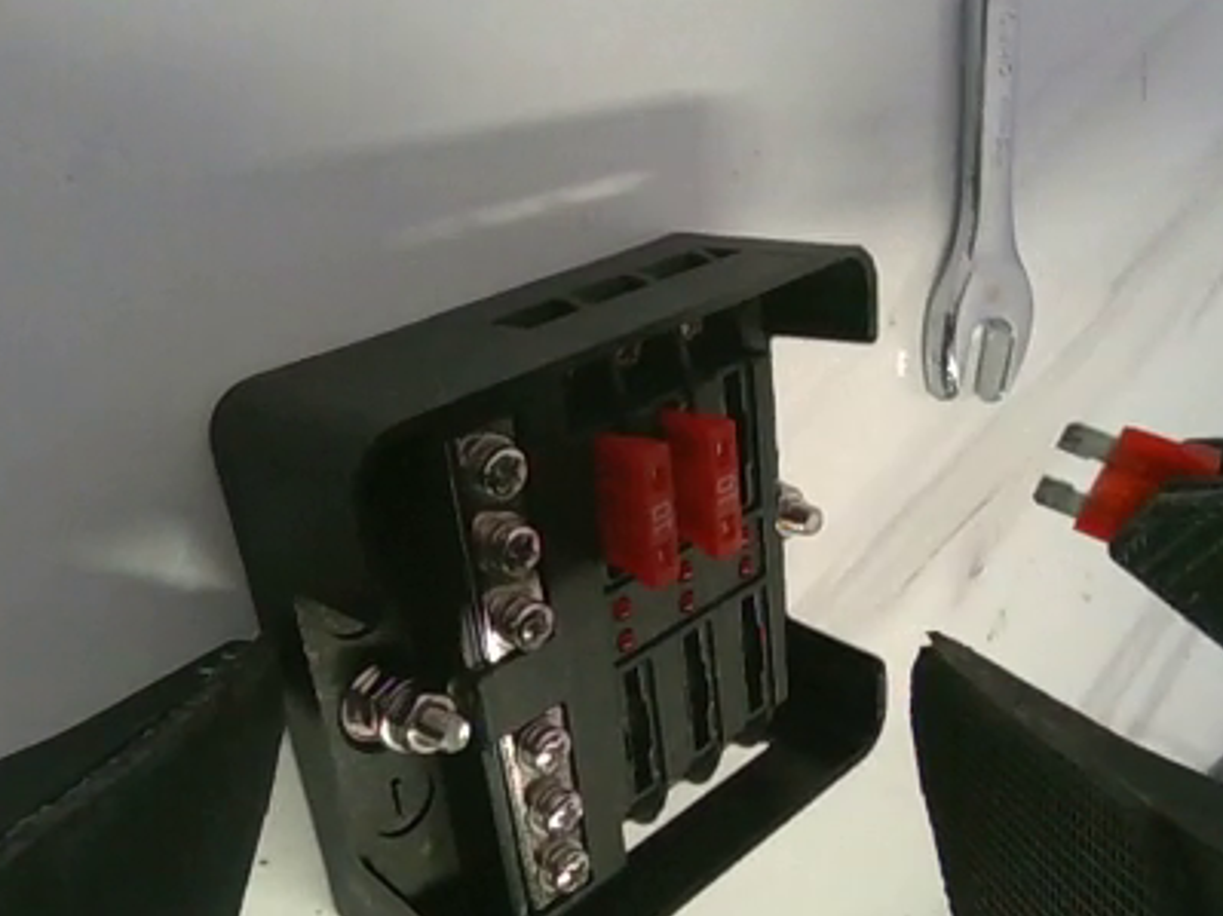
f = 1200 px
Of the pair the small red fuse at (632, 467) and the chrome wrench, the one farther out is the chrome wrench.
